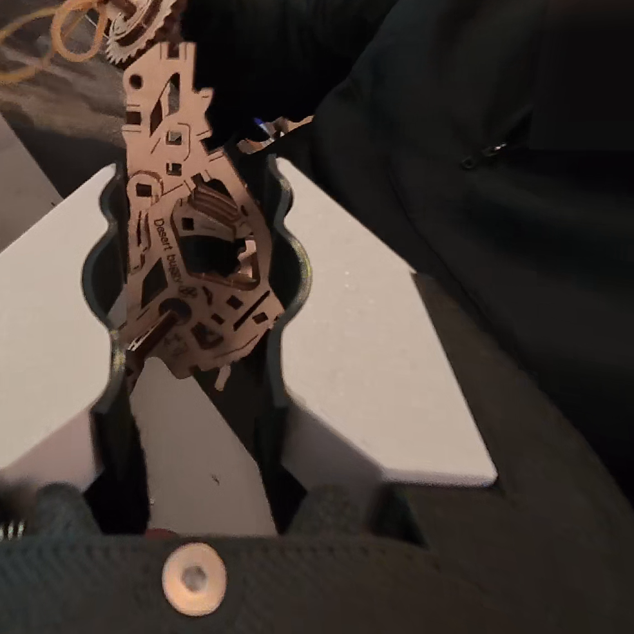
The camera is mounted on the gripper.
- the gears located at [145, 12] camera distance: 13.4cm
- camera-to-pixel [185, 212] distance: 12.3cm
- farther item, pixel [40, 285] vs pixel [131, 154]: pixel [131, 154]
